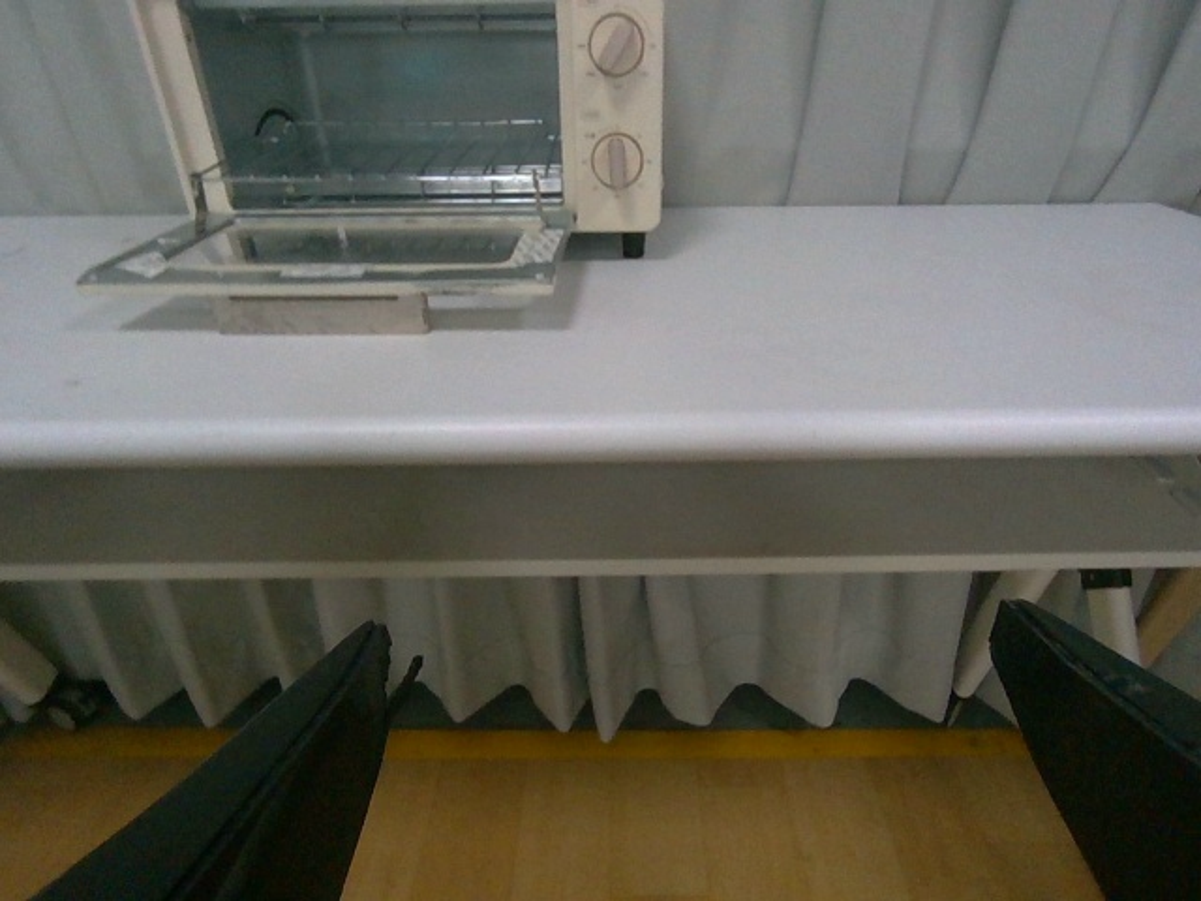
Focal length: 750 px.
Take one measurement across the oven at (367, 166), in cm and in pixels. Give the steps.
Physical span ≈ 36.7 cm
Opposite edges: (177, 166), (661, 166)
Span in pixels = 661 - 177 = 484 px
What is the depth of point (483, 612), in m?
0.913
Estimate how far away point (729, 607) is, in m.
0.923
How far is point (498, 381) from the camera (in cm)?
40.3
